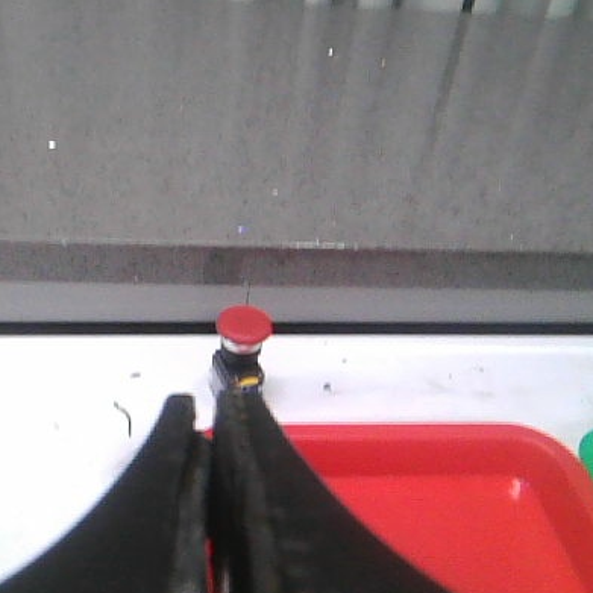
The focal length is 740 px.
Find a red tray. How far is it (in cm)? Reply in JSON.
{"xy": [487, 505], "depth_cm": 48.6}
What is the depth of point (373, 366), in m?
0.592
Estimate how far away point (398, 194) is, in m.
0.621
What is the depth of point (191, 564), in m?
0.075
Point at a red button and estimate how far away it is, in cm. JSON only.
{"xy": [241, 323], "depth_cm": 50.4}
